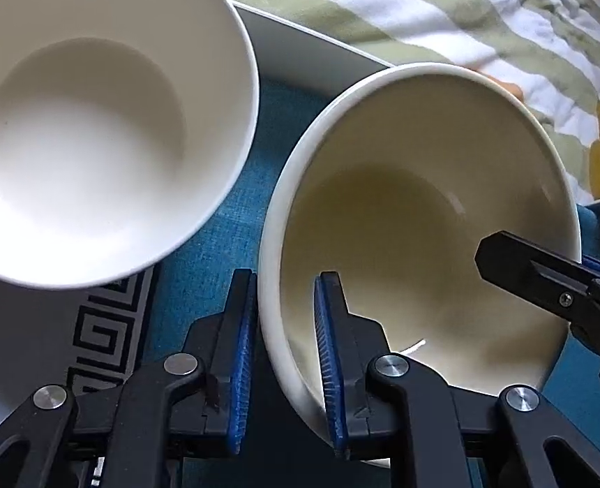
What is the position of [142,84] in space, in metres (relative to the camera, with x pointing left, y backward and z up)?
(0.062, -0.153, 0.061)

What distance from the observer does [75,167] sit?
14.7 cm

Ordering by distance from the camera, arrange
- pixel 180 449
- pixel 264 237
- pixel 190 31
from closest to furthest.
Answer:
pixel 180 449
pixel 264 237
pixel 190 31

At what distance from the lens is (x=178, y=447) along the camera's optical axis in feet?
0.24

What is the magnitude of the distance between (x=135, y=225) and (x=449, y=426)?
12.6 cm

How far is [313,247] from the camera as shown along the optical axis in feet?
0.49

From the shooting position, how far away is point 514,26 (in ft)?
1.77

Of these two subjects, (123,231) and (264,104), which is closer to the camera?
(123,231)

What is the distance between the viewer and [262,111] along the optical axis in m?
0.18

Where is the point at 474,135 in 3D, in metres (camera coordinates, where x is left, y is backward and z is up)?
(-0.060, -0.135, 0.035)

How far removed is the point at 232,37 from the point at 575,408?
31.7 centimetres

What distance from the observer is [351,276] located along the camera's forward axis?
0.16 metres

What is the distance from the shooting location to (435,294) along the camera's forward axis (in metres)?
0.17

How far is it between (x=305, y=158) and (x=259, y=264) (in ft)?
0.09

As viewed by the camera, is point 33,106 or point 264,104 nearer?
point 33,106

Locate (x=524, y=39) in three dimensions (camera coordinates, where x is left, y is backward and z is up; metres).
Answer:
(-0.354, -0.546, 0.302)

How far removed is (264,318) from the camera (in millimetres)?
94

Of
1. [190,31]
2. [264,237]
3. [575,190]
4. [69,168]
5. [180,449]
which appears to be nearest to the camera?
[180,449]

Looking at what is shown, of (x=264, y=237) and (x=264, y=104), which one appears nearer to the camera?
(x=264, y=237)

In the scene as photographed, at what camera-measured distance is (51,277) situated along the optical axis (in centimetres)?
9.4

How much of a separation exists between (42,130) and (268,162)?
0.309 ft

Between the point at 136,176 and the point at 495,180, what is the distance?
5.32 inches

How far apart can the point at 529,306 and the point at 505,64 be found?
0.51 meters
